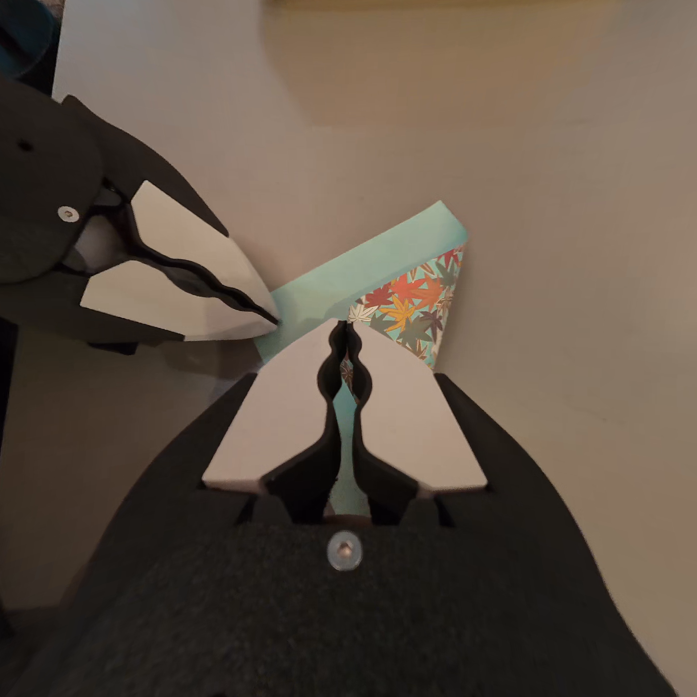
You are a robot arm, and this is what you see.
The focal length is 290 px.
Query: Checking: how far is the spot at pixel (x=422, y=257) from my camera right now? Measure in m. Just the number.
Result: 0.193
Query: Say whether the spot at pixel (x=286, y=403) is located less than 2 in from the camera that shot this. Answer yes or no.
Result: No.
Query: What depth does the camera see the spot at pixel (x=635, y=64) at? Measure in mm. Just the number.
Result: 201
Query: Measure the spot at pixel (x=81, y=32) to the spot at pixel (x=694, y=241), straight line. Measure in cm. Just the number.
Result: 47.2
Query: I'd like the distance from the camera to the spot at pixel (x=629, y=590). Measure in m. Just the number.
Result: 0.159
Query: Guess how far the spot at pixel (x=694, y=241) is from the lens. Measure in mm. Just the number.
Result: 182
